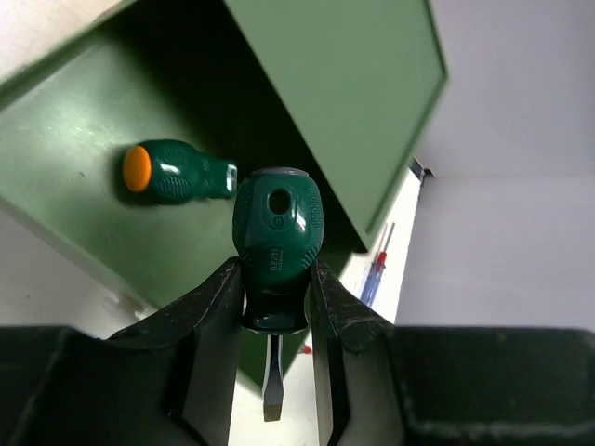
Please tell me the depth of pixel column 188, row 411 as seen from the camera. Use cm. Answer in JSON.
Answer: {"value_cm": 6.6}
Estimate depth: pixel column 182, row 206. Use cm. Answer in JSON.
Answer: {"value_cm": 21.3}
Which object has the greater depth, pixel column 432, row 39 or pixel column 219, row 190? Answer in JSON.
Answer: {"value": "pixel column 432, row 39"}
I need to know which of pixel column 47, row 321 and pixel column 372, row 73 is farther from the camera. Answer in JSON.
Answer: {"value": "pixel column 47, row 321"}
